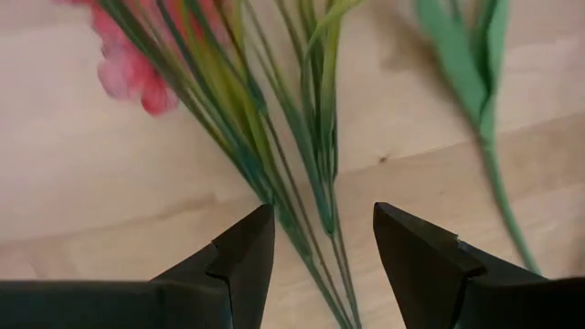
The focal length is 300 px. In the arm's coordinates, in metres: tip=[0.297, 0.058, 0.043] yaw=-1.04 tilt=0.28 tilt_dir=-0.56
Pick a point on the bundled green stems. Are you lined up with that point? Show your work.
Bundled green stems: at (322, 198)
Where the gripper would land: (291, 183)
Gap right in the image ≈ 0.017 m
Gap up in the image ≈ -0.009 m
Image right, in the arm's axes = (cos(yaw), sin(yaw)) = (cos(-1.04), sin(-1.04)) = (0.506, -0.862)
Image up, in the arm's axes = (-sin(yaw), cos(yaw)) = (0.862, 0.506)
Move = gap right * image right + gap up * image up = 0.017 * (0.506, -0.862) + (-0.009) * (0.862, 0.506) = (0.001, -0.019) m
Target = tip + move = (0.297, 0.058) + (0.001, -0.019) = (0.298, 0.039) m
Distance to move = sqrt(0.001^2 + (-0.019)^2) = 0.019 m
Lined up (within 0.02 m)? 0.019 < 0.02, so yes
